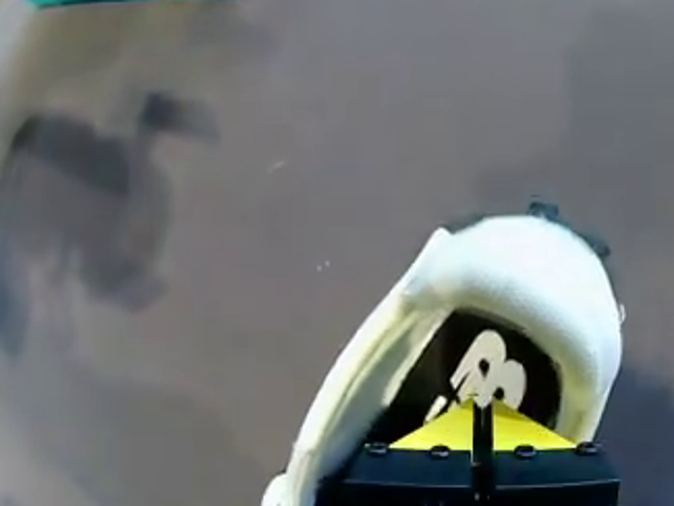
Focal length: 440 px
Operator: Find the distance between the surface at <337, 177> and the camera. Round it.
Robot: Approx. 21cm
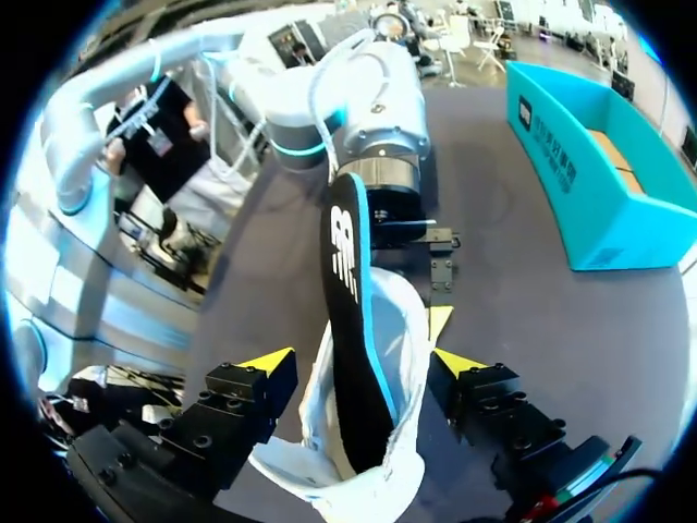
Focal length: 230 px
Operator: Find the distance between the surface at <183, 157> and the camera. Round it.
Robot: Approx. 79cm
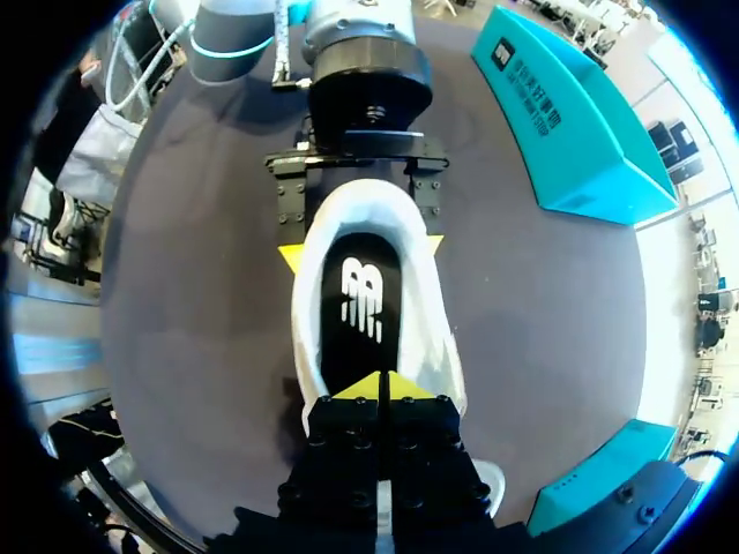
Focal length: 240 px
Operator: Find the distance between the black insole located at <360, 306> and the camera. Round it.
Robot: Approx. 17cm
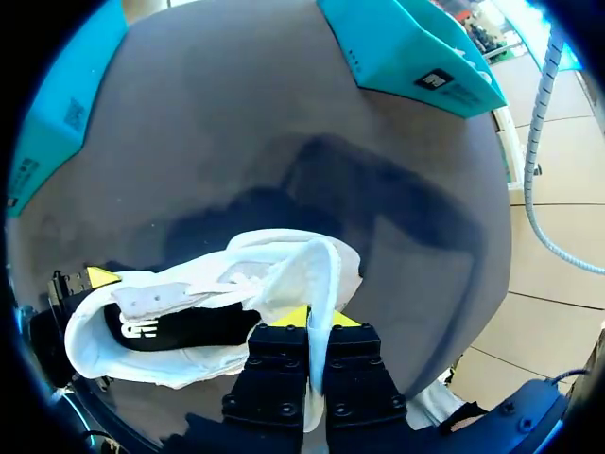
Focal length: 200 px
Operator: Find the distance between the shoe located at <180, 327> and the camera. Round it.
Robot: Approx. 14cm
